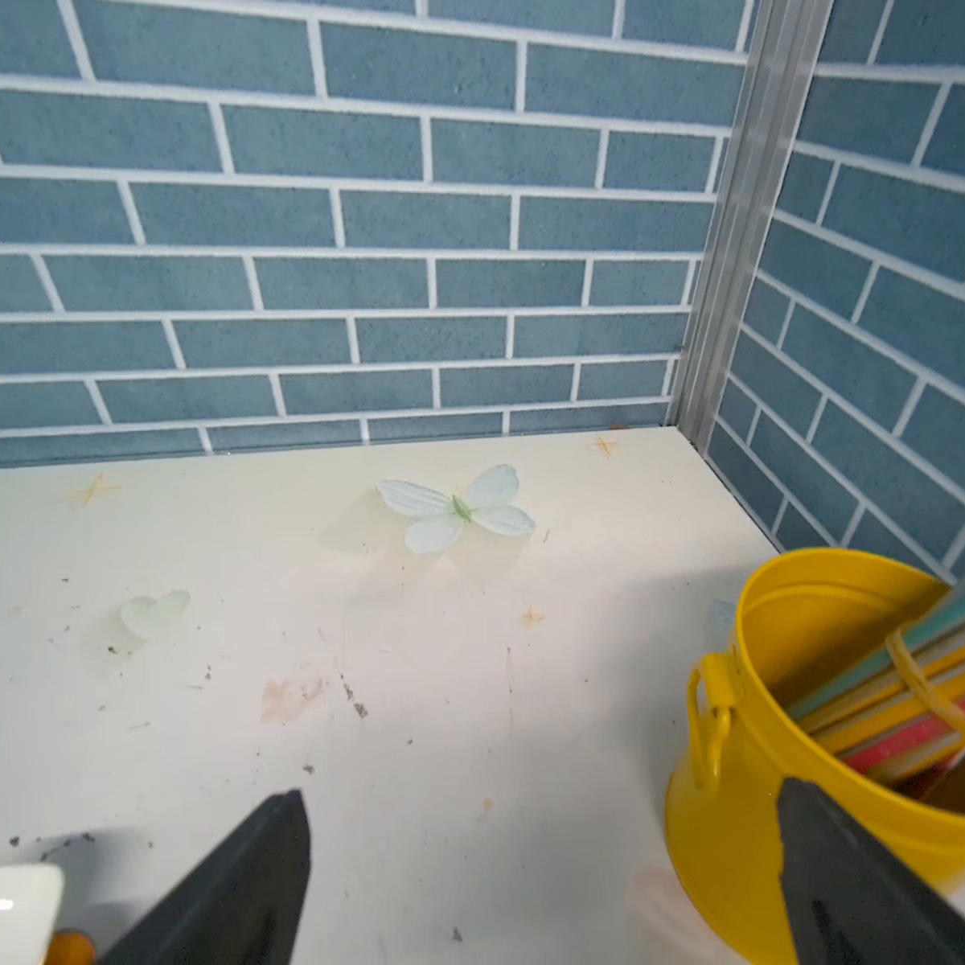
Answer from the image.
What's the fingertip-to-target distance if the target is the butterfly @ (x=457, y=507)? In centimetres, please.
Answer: around 30.9 cm
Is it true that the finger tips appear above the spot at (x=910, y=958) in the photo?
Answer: yes
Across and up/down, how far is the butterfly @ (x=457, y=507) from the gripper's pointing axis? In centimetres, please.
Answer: left by 5.2 cm, down by 9.7 cm
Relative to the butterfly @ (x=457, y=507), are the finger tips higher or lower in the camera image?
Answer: lower
